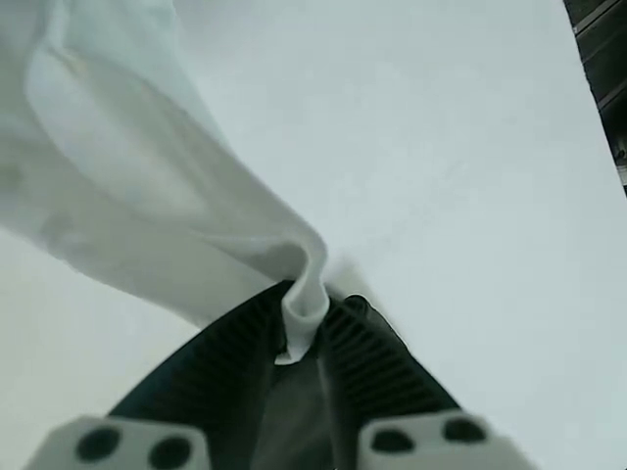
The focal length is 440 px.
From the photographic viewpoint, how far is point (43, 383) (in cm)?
23.1

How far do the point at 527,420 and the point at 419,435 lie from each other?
37.1 centimetres

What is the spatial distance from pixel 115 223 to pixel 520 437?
36.4cm

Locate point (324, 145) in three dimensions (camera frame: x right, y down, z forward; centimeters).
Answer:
(0.1, -5.3, 26.1)

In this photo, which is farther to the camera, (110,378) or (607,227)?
(607,227)

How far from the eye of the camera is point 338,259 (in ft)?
0.915

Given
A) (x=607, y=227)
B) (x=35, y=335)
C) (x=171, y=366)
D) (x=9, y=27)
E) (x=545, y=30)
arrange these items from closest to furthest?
(x=171, y=366) → (x=9, y=27) → (x=35, y=335) → (x=545, y=30) → (x=607, y=227)

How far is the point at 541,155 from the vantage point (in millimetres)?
320

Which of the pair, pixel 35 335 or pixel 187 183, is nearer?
pixel 187 183

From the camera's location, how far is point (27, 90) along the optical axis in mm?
152

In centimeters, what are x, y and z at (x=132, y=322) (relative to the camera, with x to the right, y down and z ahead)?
(-10.4, 4.8, 24.1)

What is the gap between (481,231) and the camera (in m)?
0.315

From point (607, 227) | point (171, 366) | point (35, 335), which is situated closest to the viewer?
point (171, 366)

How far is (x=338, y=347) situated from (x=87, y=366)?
0.204 metres

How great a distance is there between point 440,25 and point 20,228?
0.251 m

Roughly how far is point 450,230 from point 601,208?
0.142 meters

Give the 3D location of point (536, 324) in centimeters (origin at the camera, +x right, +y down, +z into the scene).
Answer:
(16.9, 7.1, 35.2)

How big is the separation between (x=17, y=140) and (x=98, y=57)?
0.041m

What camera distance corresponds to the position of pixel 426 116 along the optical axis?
281mm

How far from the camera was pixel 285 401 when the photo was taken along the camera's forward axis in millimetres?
251

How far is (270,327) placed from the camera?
92mm

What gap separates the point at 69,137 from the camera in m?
0.158

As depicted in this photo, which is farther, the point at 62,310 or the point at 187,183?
the point at 62,310
